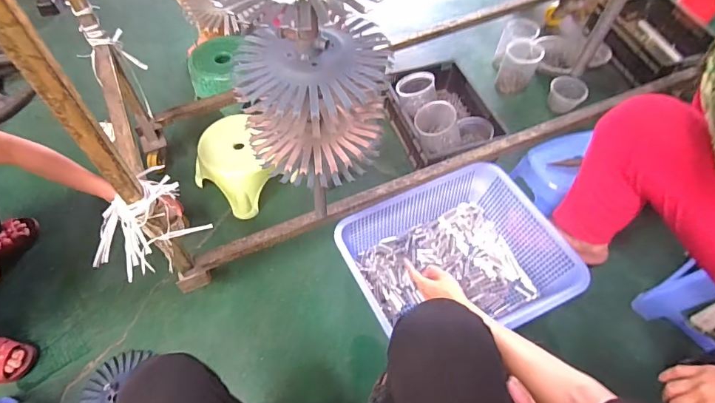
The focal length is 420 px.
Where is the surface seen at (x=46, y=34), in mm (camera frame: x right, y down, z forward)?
(-1367, -733, 1698)

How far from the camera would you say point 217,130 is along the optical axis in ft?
3.521

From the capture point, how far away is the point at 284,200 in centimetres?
115.1

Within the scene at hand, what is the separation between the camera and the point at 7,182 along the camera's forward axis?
40.24 inches

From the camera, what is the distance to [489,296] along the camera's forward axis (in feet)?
3.461

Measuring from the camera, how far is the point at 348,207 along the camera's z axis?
3.233ft

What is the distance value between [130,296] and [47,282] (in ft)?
1.099

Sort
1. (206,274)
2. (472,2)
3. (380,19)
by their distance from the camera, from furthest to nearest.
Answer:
(380,19) → (472,2) → (206,274)

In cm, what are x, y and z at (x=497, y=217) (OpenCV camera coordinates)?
(35.6, 4.4, 112.4)

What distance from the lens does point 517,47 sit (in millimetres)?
1487

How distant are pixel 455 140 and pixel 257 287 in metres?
0.678

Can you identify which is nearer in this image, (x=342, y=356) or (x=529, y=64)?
(x=342, y=356)

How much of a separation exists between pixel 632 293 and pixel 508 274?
0.302 metres

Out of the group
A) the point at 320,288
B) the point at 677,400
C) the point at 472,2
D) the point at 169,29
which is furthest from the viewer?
the point at 472,2

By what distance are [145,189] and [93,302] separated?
55.3 cm

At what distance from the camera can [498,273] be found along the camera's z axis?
108.4 centimetres

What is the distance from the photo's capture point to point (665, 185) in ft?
2.440

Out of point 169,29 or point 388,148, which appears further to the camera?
point 169,29

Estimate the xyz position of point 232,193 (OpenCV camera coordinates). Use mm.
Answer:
(-341, -21, 1094)

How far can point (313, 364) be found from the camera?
3.113 feet

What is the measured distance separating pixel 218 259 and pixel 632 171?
2.588 feet

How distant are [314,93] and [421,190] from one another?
2.031 feet
